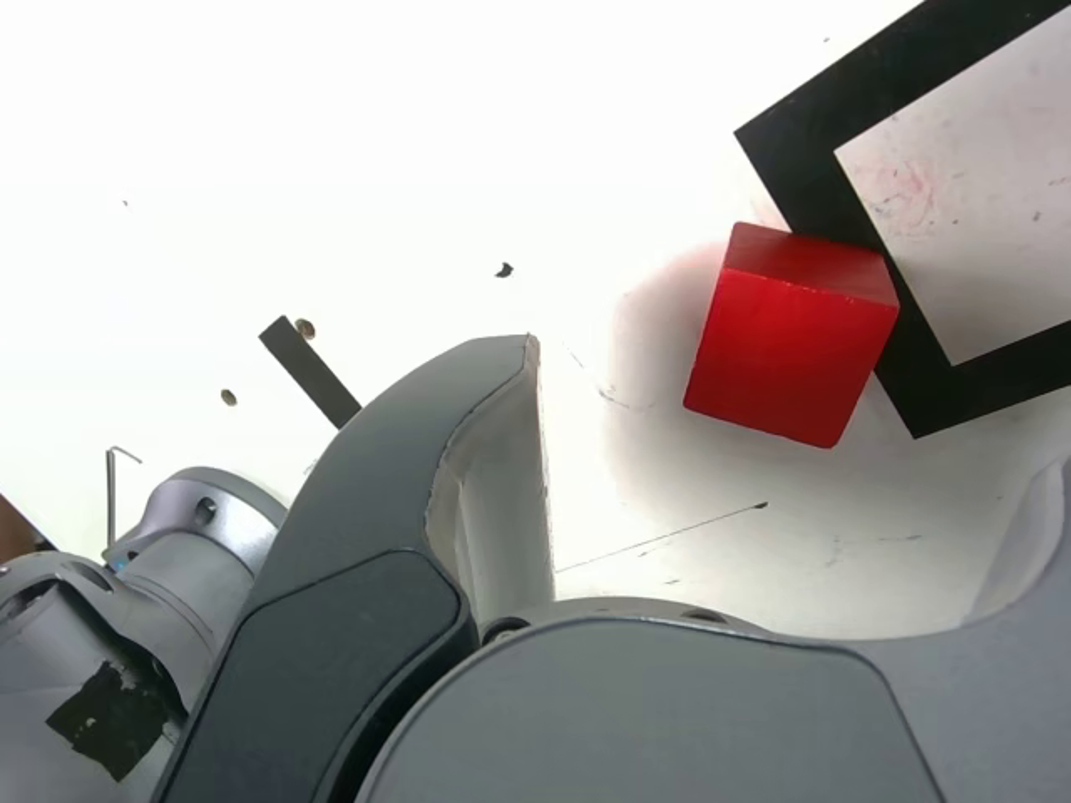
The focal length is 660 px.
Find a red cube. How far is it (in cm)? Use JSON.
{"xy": [805, 308], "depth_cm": 14.8}
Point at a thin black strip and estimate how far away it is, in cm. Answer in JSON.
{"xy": [285, 342], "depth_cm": 26.3}
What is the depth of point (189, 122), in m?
0.227
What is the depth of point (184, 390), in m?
0.298
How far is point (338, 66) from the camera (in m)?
0.199
